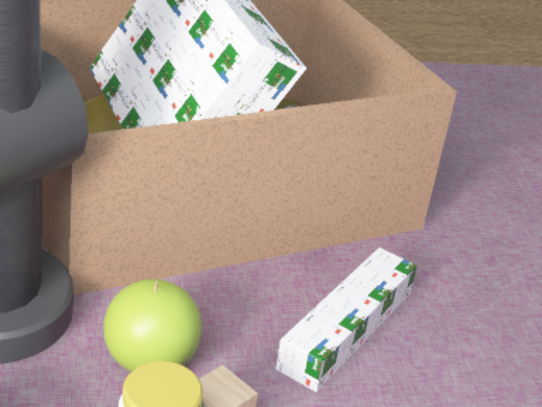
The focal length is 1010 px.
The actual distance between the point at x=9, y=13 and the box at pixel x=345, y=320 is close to 404 mm.
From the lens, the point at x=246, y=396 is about 818 mm away.
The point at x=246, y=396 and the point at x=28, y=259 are 218 mm apart.
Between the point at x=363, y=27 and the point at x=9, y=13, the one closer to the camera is the point at x=9, y=13.
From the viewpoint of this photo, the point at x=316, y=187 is 1018 mm away.
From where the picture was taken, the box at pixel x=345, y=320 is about 920 mm away.
